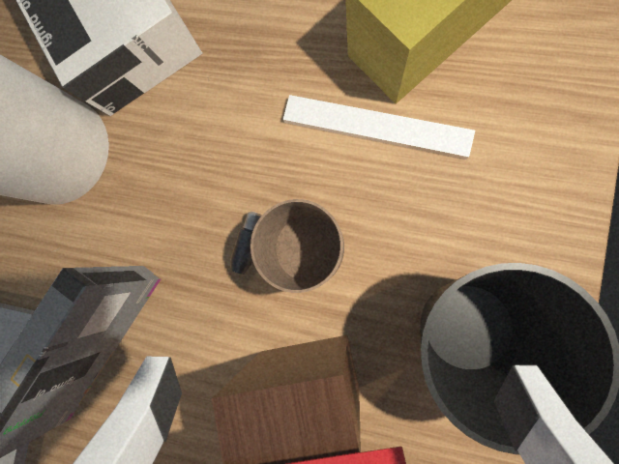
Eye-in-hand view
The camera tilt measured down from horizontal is 81 deg.
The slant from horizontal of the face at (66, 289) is 0 deg.
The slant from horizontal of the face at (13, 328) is 0 deg.
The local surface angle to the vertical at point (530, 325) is 10 deg.
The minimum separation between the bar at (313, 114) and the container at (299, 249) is 0.059 meters.
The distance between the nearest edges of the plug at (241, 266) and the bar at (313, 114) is 0.069 meters.
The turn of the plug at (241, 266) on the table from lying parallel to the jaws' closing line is 75 deg.
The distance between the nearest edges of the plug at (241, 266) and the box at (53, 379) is 0.056 meters.
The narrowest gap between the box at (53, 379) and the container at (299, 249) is 0.085 meters.
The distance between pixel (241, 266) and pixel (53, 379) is 0.127 meters.
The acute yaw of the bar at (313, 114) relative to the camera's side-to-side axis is 14 deg.
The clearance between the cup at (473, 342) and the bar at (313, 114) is 0.079 meters.
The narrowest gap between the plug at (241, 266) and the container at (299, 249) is 0.010 meters.
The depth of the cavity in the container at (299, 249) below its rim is 0.052 meters.
